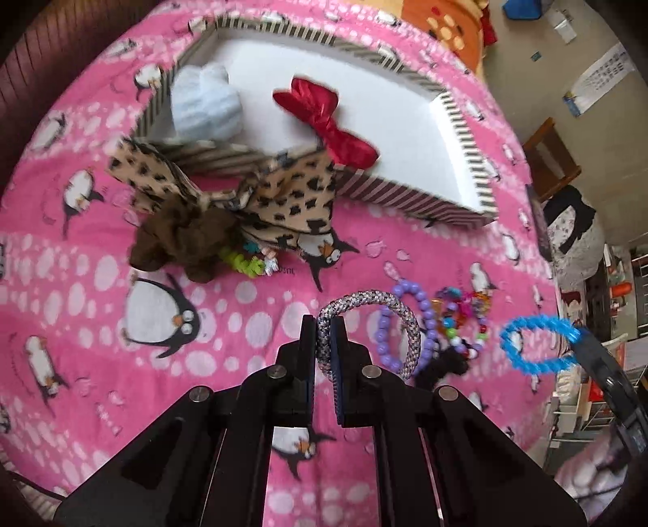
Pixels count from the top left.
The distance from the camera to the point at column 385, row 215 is 8.0 inches.
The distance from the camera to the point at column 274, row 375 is 3.0 inches.
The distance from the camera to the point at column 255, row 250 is 5.9 inches.
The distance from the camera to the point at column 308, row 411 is 2.7 inches.
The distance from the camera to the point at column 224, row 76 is 5.5 inches.
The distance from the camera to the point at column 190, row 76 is 5.0 inches.
